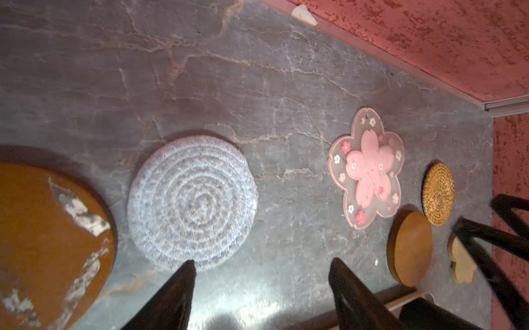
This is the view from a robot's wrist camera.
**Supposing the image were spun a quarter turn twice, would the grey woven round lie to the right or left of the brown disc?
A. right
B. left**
B.

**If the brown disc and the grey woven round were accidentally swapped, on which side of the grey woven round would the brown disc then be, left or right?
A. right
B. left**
A.

